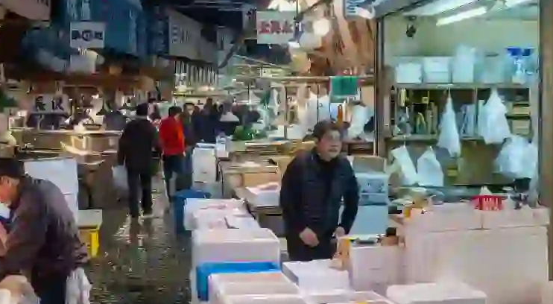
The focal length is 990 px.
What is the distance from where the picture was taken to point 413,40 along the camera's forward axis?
10954 millimetres

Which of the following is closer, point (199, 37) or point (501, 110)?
point (501, 110)

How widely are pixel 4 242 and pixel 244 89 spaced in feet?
114

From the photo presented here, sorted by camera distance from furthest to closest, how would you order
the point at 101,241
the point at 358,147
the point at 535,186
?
the point at 101,241 → the point at 358,147 → the point at 535,186

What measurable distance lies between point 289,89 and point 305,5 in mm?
7672

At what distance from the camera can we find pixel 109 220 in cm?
1734

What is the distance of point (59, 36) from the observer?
53.3ft

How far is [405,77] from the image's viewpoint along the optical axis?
10453mm

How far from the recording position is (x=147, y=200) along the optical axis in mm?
18024

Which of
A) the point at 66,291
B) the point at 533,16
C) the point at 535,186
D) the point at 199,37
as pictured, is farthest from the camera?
the point at 199,37

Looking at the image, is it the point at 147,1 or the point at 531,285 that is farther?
the point at 147,1

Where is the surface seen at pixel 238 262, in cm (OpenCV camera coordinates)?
(-23, 67, 597)

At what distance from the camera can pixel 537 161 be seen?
730 centimetres

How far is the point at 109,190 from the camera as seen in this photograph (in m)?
19.8

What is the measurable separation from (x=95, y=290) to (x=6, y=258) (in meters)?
5.01

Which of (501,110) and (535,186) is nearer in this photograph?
(535,186)

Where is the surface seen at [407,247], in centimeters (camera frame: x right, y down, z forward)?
(74, 54, 561)

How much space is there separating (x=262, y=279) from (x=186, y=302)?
5179mm

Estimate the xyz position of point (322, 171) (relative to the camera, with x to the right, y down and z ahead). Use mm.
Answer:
(383, 165, 8300)

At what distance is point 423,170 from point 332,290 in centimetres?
534

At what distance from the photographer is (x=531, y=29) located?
10.1 meters

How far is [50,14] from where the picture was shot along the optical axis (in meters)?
14.3

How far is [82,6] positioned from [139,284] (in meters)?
6.68
